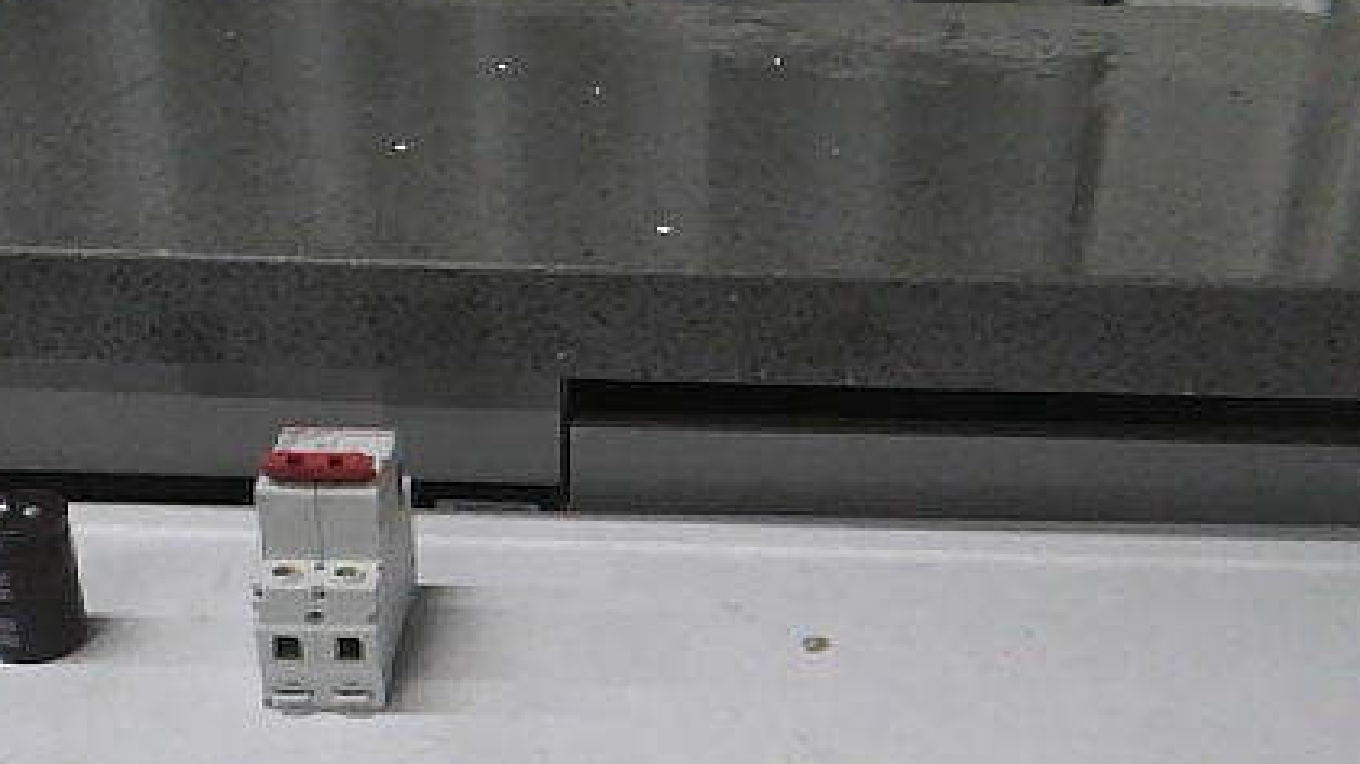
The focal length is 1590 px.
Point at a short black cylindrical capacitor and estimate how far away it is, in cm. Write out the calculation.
Location: (24, 561)
Edges: (10, 490), (39, 662)
Apparent size = √((39 - 10)² + (662 - 490)²) = 174 px
Physical size ≈ 5.3 cm
Distance = focal length · physical size / apparent size = 1590 · 5.3 / 174 = 48.4 cm
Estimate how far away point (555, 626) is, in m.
0.516
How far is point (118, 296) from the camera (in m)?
0.539
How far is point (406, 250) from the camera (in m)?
0.544
